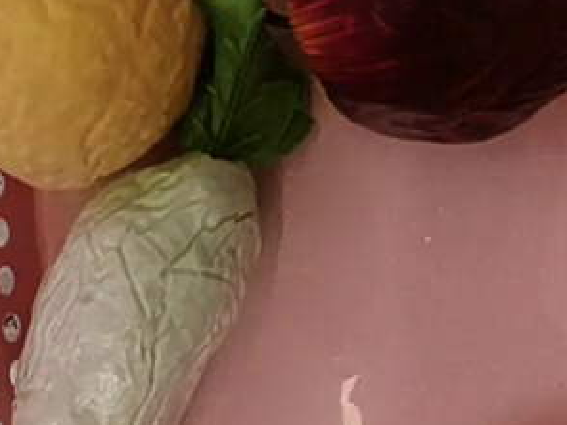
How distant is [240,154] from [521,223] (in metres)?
0.080

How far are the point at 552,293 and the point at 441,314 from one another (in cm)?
3.2

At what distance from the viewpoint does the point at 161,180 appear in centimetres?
15.4

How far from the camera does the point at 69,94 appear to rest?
0.423ft

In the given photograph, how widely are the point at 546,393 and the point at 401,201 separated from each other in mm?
71

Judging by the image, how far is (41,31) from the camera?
0.122m

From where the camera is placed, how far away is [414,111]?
0.131 metres

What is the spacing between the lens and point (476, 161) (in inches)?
6.97

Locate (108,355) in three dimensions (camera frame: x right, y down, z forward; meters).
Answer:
(-0.041, 0.034, 0.149)

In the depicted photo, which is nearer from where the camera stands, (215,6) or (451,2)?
(451,2)

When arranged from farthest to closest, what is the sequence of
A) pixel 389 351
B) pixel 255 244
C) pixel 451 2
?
pixel 389 351
pixel 255 244
pixel 451 2

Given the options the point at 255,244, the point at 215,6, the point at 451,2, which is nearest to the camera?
the point at 451,2

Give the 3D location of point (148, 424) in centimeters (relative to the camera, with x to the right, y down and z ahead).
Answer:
(-3.3, 5.4, 15.8)

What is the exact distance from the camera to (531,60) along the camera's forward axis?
120 mm

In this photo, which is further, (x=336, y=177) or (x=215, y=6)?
(x=336, y=177)

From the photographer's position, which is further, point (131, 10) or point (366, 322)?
point (366, 322)

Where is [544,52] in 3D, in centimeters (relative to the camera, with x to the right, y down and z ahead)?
(5.1, -3.0, 11.9)

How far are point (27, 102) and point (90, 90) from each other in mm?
14

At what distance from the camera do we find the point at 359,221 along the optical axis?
0.607 ft

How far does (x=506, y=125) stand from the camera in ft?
0.466

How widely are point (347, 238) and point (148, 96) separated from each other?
74mm

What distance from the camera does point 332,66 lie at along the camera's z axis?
0.421 feet
